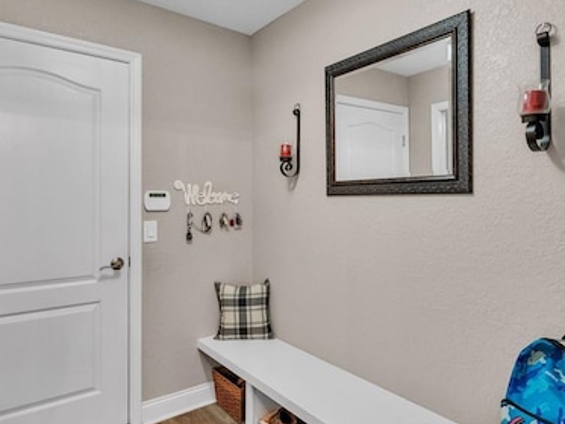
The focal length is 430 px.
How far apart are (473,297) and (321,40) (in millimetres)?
1462

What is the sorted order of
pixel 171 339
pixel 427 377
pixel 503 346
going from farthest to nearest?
pixel 171 339, pixel 427 377, pixel 503 346

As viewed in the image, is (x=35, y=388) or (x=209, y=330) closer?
(x=35, y=388)

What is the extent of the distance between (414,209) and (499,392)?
74 centimetres

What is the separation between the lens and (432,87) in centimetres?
166

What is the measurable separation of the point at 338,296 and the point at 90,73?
1.68 metres

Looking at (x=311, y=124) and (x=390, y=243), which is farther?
(x=311, y=124)

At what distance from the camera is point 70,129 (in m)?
2.18

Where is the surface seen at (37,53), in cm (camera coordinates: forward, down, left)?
(211, -75, 115)

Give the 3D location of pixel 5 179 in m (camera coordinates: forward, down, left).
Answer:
(2.03, -0.15, 1.25)

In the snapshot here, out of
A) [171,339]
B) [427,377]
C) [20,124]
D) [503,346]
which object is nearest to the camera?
[503,346]

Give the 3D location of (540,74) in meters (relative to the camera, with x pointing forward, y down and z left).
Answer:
(1.31, -0.44, -0.83)

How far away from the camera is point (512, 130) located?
140 centimetres

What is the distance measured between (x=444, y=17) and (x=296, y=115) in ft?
3.21

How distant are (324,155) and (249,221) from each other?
0.81 meters

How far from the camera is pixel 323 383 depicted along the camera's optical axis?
1.97 m

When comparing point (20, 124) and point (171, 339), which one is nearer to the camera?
point (20, 124)

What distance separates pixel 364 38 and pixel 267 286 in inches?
59.7

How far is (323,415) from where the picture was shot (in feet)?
5.54

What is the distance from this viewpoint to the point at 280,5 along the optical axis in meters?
2.36

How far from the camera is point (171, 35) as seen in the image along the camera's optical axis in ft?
8.15

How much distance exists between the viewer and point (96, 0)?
7.45ft

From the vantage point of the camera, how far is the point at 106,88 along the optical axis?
7.45 feet
